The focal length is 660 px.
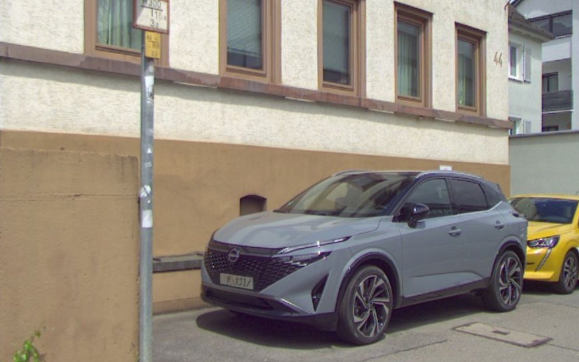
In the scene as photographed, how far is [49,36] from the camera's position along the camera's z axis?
6569mm

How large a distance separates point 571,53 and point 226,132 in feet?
98.9

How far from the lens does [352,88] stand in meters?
10.1

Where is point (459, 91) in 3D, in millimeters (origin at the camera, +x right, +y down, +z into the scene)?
(3080, -1564, 12178)

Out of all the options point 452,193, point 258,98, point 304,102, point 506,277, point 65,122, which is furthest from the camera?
point 304,102

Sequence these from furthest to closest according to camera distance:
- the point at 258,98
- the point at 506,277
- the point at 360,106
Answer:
the point at 360,106
the point at 258,98
the point at 506,277

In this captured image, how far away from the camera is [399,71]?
36.4 feet

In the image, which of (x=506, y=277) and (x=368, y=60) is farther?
(x=368, y=60)

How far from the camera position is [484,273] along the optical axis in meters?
7.48

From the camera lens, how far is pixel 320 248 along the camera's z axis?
5666 mm

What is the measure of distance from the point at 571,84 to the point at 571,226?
27781mm

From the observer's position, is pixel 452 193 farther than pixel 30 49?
Yes

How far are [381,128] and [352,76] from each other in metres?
0.94

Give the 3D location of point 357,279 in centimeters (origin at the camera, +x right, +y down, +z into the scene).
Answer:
(60, 84, 585)

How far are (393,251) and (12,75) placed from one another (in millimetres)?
4044

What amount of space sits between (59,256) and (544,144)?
52.9 ft

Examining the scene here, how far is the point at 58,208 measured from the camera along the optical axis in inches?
136

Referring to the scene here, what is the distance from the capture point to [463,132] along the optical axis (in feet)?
39.9

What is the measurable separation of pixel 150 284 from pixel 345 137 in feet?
13.3

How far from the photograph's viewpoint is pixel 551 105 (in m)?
34.0

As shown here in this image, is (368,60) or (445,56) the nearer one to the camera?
(368,60)

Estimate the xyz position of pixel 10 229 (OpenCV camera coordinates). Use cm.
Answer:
(-142, 24, 326)

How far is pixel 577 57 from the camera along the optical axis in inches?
1322
